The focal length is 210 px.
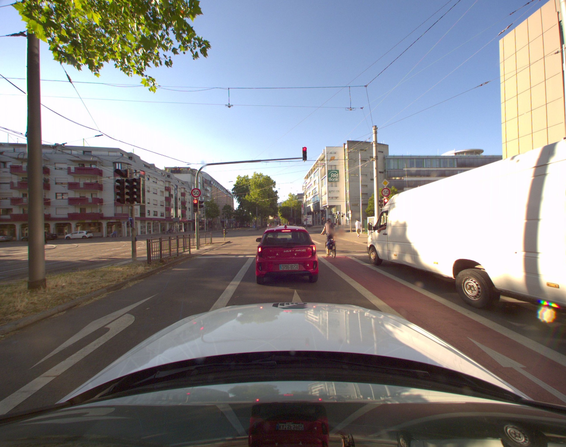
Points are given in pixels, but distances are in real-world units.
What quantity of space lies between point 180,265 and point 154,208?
53324mm

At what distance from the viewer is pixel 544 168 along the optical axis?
9.48 feet

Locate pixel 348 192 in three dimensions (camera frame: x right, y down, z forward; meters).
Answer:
(18.02, -8.52, 61.76)

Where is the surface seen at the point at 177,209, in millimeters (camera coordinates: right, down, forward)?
(-34224, -3958, 66210)

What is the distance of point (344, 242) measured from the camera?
1677 centimetres

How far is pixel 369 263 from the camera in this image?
8083 millimetres

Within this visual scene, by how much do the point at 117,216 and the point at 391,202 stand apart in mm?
49342

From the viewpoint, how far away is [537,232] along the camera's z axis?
2884 mm

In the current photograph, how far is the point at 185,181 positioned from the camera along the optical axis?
255 feet

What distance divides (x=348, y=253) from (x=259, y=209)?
53.6 m

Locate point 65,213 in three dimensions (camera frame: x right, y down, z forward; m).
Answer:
(-41.38, -1.57, 39.58)

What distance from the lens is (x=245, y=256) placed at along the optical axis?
402 inches

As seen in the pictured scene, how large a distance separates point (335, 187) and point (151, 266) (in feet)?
208

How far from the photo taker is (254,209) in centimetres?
6361

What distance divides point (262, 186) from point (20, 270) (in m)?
58.3

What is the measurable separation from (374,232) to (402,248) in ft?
6.00

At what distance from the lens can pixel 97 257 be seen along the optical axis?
1211cm

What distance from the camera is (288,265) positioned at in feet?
16.9

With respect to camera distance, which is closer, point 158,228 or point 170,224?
point 158,228

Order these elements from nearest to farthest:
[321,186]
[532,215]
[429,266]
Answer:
[532,215], [429,266], [321,186]

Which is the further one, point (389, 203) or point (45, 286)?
point (389, 203)

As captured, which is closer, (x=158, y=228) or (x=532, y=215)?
(x=532, y=215)

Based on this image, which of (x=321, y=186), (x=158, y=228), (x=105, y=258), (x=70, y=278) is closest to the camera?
(x=70, y=278)
